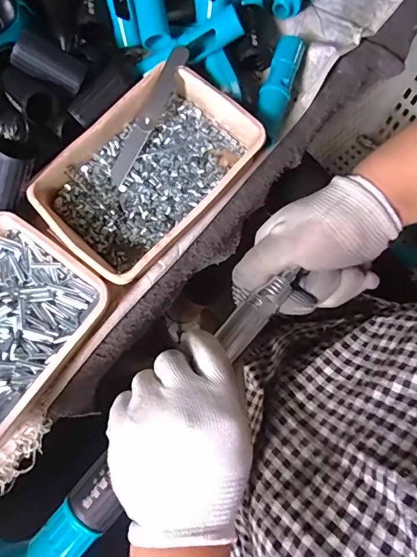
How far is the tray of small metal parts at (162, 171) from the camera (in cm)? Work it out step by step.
Edges: (67, 248), (222, 93)
Actual span ≈ 21.1 cm
Span in the image = √((222 - 67)² + (248 - 93)²) = 219 px
Focal length ≈ 420 px
Distance from the camera = focal length · actual span / span in the image = 420 · 21.1 / 219 = 40.5 cm
